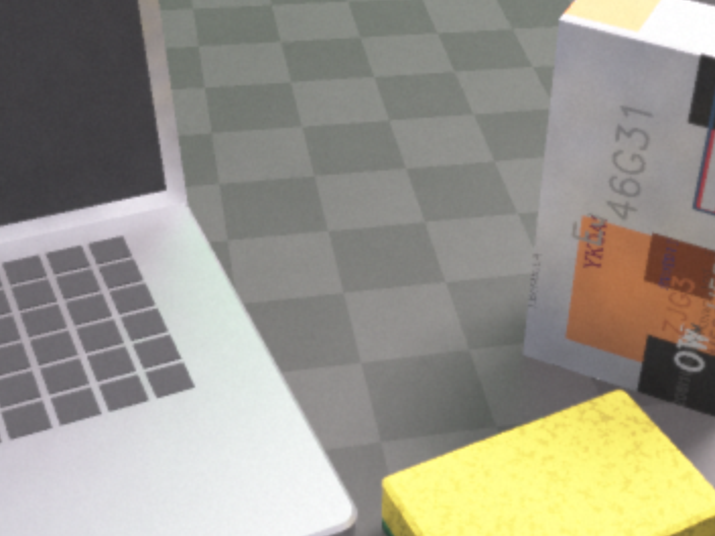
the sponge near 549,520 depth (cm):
45.6
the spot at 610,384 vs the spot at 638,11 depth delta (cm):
8.4
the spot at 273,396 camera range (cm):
53.0
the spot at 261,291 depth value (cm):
60.3
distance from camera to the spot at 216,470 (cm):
49.9
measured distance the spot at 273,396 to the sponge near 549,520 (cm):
13.3
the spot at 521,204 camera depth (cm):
65.9
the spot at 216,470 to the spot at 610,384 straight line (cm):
17.5
